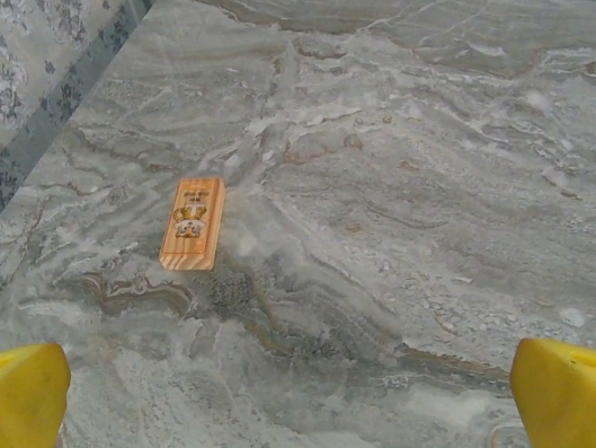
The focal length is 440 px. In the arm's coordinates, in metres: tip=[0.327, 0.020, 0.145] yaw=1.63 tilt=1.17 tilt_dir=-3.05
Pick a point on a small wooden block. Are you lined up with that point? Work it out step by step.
Small wooden block: pixel (193, 222)
Spot straight below the gripper: below the picture
Offset right in the picture ≈ -0.064 m
Offset up in the picture ≈ 0.132 m
Picture right, in the arm's axes = (cos(yaw), sin(yaw)) = (cos(1.63), sin(1.63)) = (-0.059, 0.998)
Picture up, in the arm's axes = (-sin(yaw), cos(yaw)) = (-0.998, -0.059)
Move = offset right × picture right + offset up × picture up = -0.064 × (-0.059, 0.998) + 0.132 × (-0.998, -0.059) = (-0.128, -0.072) m
Goal = tip + move = (0.327, 0.020) + (-0.128, -0.072) = (0.199, -0.052) m
Length of the move = √((-0.128)² + (-0.072)²) = 0.147 m
Lined up (within 0.02 m)? 0.147 ≥ 0.02, so no
